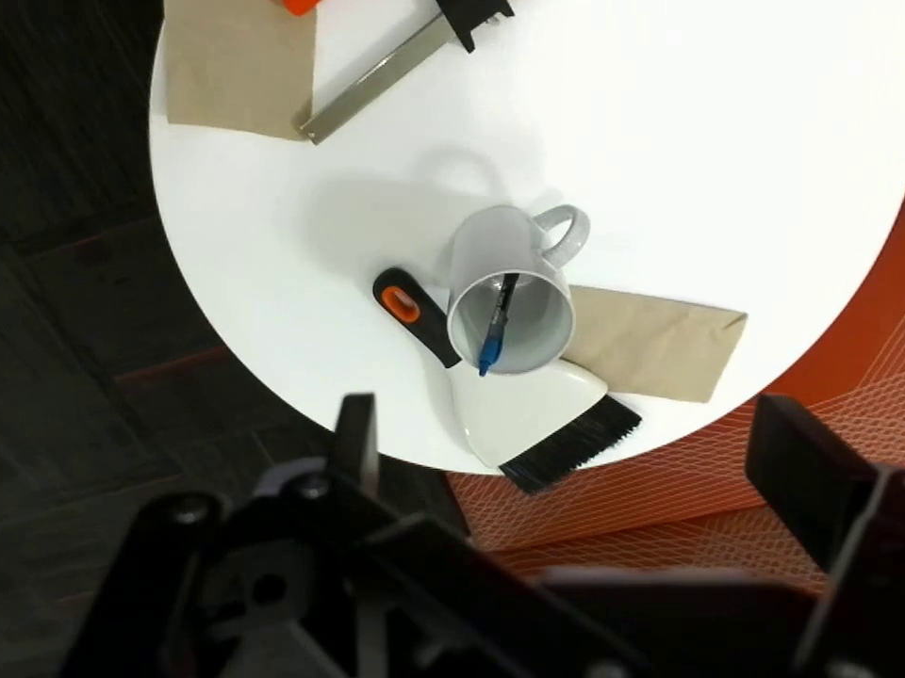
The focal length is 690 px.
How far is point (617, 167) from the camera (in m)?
0.55
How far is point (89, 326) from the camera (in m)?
1.49
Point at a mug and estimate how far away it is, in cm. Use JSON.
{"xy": [502, 248], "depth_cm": 49.3}
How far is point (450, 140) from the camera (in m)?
0.54
